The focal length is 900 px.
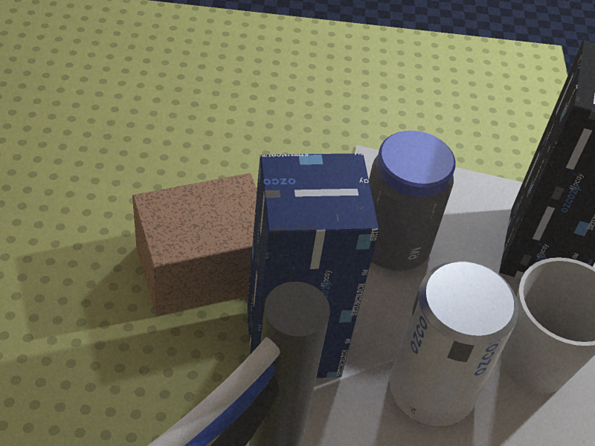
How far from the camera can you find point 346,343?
64.3 centimetres

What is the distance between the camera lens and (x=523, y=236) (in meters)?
0.717

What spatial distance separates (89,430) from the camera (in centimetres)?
63.8

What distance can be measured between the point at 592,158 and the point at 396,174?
139 millimetres

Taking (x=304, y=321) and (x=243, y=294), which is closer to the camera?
(x=304, y=321)

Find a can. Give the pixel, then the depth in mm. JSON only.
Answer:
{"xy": [451, 342], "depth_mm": 573}

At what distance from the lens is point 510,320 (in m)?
0.579

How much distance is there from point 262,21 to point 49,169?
0.948 feet

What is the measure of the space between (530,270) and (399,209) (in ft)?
0.349

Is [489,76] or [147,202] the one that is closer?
[147,202]

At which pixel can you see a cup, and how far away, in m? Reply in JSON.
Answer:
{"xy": [561, 314], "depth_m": 0.693}

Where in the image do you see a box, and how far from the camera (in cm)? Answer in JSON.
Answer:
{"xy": [313, 241], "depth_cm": 54.6}

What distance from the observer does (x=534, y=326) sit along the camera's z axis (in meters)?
0.623

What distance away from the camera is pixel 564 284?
2.211ft

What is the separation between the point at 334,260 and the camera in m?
0.563

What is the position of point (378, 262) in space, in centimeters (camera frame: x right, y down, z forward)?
(6.6, 3.2, 74.0)

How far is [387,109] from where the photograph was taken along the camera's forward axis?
2.879ft

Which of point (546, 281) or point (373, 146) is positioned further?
point (373, 146)

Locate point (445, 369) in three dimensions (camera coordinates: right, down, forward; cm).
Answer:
(9.8, 9.7, 59.7)

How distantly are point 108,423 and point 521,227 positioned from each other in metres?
0.348
